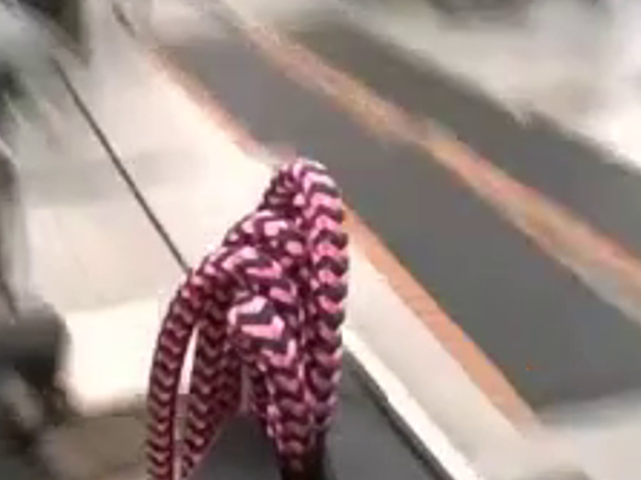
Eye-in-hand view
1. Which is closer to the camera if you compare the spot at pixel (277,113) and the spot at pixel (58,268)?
The spot at pixel (58,268).
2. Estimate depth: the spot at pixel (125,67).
Approximately 3.88 m.
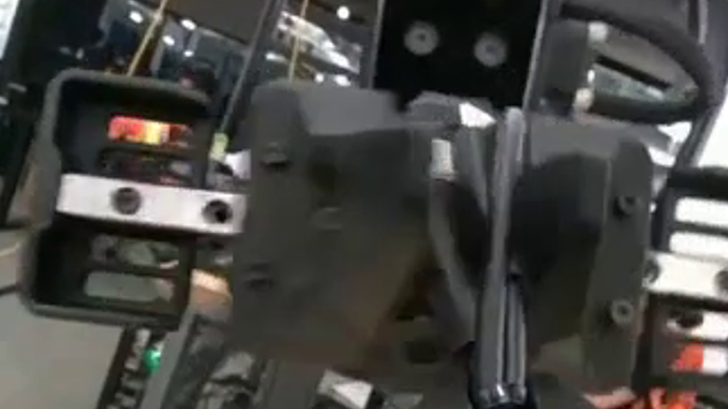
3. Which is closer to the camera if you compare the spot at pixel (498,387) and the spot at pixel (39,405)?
The spot at pixel (498,387).
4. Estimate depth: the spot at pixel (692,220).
Approximately 0.18 m.
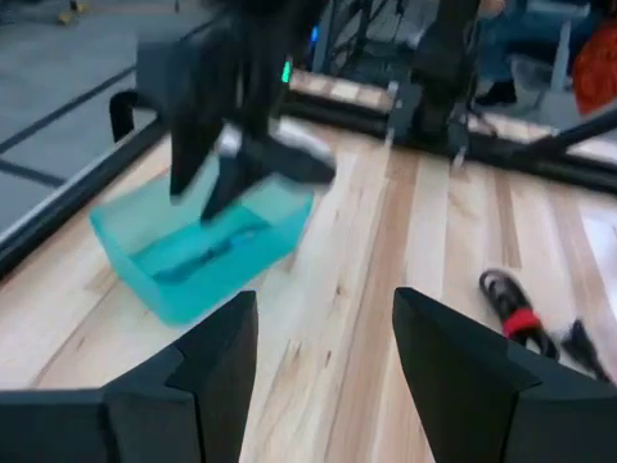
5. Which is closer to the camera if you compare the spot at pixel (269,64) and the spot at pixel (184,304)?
The spot at pixel (269,64).
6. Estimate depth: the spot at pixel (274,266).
Approximately 0.43 m.
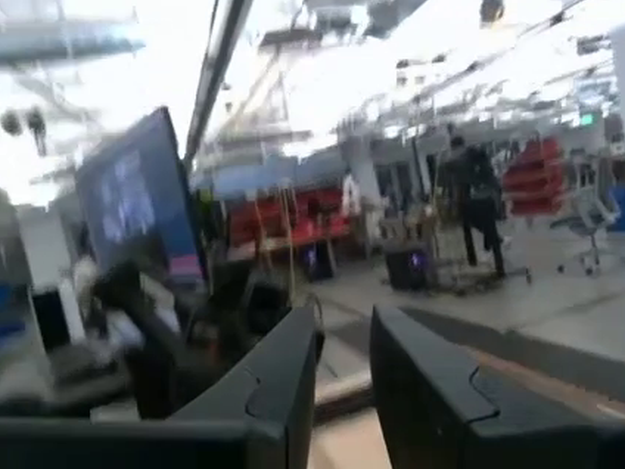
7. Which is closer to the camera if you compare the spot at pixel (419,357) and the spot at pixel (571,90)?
The spot at pixel (419,357).
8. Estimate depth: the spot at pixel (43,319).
Approximately 1.87 m.
